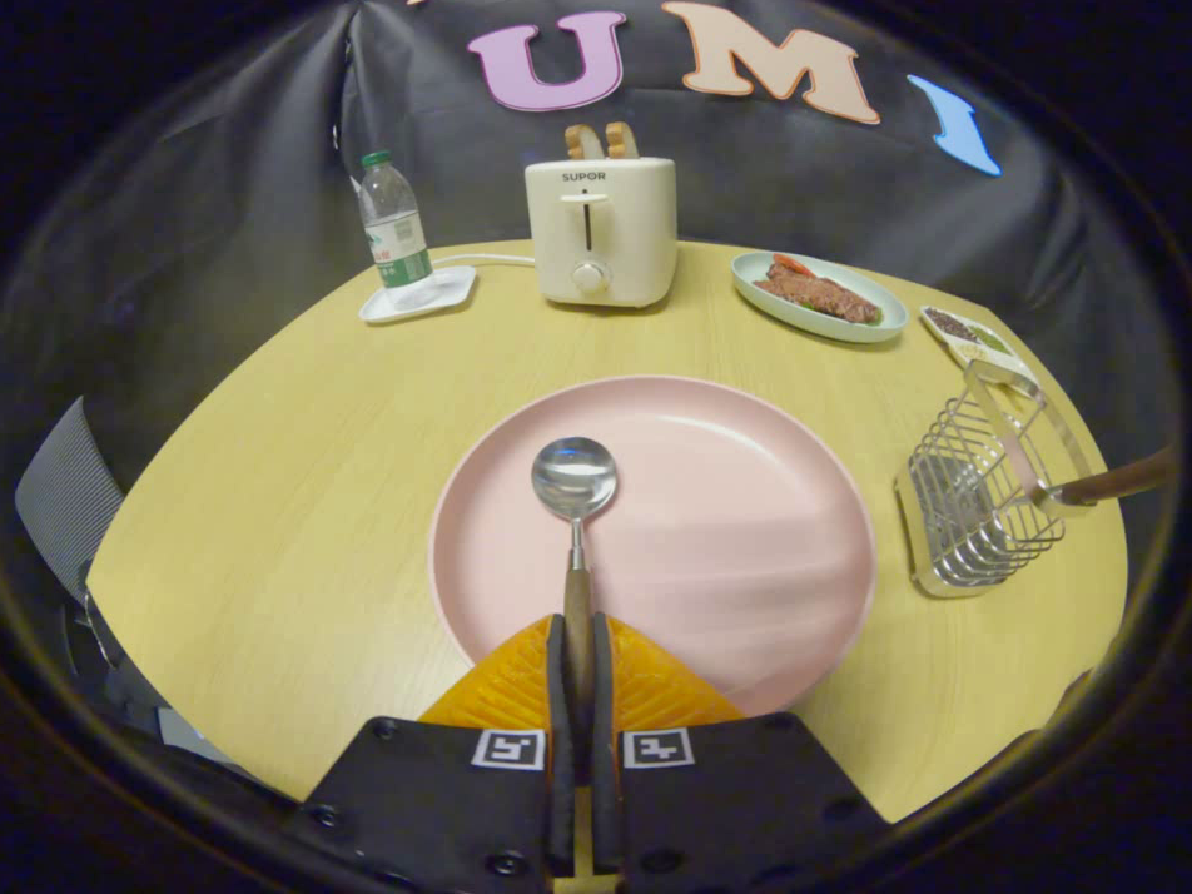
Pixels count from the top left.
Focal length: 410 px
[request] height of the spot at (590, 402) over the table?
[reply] approximately 2.1 cm
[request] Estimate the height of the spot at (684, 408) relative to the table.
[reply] approximately 1.6 cm
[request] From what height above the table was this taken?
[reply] approximately 18.2 cm
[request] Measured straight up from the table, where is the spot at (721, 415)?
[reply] approximately 1.8 cm
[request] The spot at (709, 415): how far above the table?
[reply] approximately 1.6 cm
